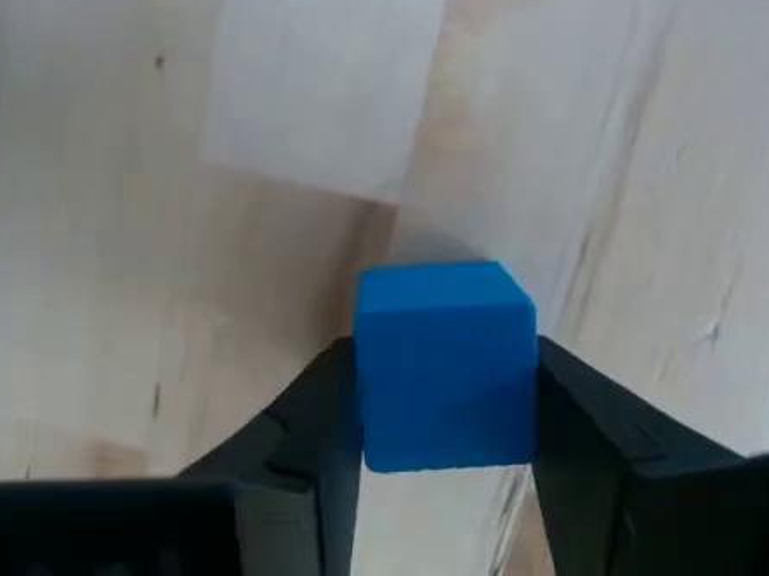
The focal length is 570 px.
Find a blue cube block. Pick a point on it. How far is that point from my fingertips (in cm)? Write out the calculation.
Where the fingertips would meet: at (437, 362), depth ≈ 10.9 cm
Blue cube block: at (445, 314), depth ≈ 9.0 cm
Ahead = object depth − fingertip depth = 9.0 − 10.9 = -1.9 cm
Right of the fingertips ≈ -0.1 cm
Down from the fingertips ≈ -1.1 cm
Straight-line distance = √(ahead² + right² + down²) = √((-1.9)² + (-0.1)² + (-1.1)²) = 2.2 cm
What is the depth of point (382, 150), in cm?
11.5
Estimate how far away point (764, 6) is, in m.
0.11
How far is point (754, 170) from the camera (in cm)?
11.3
